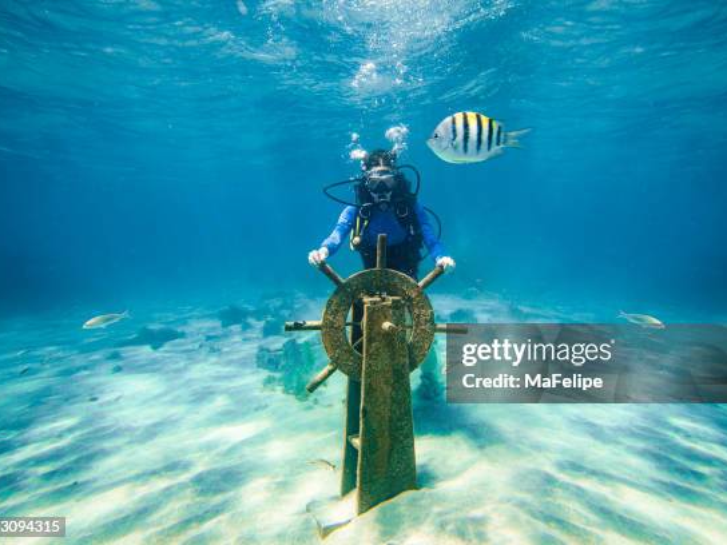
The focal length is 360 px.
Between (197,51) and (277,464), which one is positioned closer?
(277,464)

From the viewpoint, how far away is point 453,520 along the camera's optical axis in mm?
2373

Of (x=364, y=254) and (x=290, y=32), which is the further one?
(x=290, y=32)

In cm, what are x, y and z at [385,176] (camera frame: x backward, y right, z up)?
(-359, 22, 94)

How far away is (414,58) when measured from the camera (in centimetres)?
1524

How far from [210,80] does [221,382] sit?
15.1m

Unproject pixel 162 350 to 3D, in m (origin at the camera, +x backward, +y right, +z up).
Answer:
(-11.17, -6.07, -2.36)

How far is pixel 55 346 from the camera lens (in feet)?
42.4

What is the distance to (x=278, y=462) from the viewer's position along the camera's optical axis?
4.28m

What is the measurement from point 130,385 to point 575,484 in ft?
28.2

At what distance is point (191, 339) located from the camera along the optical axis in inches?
495

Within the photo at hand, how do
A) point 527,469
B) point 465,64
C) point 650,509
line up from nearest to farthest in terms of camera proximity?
point 650,509 < point 527,469 < point 465,64

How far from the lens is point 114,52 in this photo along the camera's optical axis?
14446 millimetres

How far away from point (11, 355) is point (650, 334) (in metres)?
20.4

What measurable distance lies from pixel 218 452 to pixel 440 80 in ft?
59.2

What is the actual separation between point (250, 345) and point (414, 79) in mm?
14312

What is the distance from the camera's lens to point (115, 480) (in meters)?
4.27

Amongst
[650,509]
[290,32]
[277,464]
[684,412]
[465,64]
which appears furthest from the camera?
[465,64]

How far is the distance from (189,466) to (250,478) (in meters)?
0.96

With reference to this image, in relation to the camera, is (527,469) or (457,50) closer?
(527,469)

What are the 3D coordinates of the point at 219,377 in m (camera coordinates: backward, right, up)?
(-8.28, -3.22, -2.36)

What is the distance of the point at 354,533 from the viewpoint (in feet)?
7.70

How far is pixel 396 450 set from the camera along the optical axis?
266 centimetres
